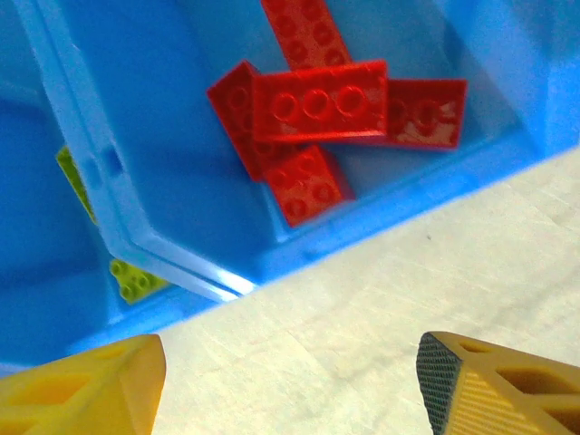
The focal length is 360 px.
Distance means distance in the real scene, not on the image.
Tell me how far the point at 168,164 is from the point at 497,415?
5.45 inches

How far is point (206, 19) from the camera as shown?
238 mm

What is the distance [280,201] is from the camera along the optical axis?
182mm

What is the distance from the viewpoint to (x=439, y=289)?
19.7 cm

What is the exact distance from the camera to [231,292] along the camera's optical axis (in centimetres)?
17.3

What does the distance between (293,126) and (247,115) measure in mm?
42

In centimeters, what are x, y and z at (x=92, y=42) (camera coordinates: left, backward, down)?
(7.9, -14.4, -7.2)

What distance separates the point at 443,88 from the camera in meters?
0.17

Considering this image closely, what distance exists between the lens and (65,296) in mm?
217

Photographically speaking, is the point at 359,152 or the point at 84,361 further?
the point at 359,152

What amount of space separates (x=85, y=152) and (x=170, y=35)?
110 millimetres

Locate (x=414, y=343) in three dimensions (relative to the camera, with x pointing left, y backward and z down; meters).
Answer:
(-0.074, -0.203, 0.072)

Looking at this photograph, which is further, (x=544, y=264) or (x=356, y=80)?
(x=544, y=264)

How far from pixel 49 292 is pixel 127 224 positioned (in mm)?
121

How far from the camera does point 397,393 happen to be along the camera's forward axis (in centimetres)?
20.8

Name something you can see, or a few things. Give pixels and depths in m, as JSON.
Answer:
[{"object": "red legos", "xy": [316, 104], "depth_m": 0.167}, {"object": "blue bin", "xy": [181, 109], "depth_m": 0.182}]

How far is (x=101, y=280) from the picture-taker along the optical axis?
245 mm

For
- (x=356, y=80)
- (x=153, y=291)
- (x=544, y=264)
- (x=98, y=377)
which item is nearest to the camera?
(x=98, y=377)
